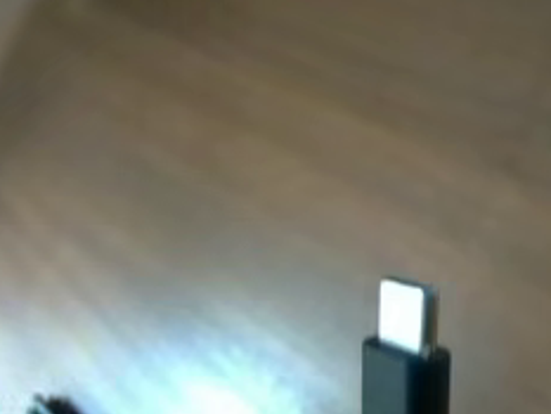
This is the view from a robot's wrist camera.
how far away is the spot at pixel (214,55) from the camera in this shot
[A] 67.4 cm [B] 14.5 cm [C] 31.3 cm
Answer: A
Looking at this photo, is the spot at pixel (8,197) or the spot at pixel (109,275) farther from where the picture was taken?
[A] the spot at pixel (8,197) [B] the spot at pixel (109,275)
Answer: A
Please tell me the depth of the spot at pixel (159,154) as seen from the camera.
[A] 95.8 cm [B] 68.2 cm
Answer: B
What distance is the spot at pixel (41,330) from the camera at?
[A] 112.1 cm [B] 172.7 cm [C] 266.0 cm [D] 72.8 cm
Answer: D
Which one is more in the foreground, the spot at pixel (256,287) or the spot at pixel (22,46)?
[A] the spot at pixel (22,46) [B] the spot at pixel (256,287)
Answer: B
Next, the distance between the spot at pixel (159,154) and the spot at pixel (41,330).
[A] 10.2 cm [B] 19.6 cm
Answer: B
